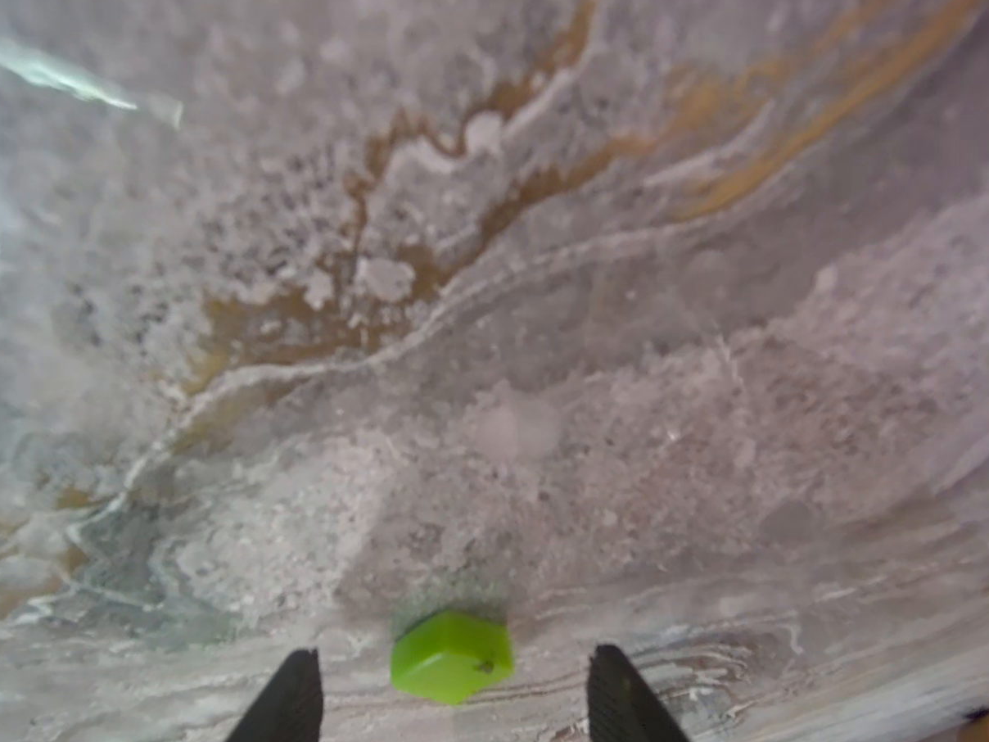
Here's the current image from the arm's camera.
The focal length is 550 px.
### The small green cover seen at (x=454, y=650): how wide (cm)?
I'd estimate 2.3 centimeters.

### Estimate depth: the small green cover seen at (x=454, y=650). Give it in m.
It's 0.100 meters away.

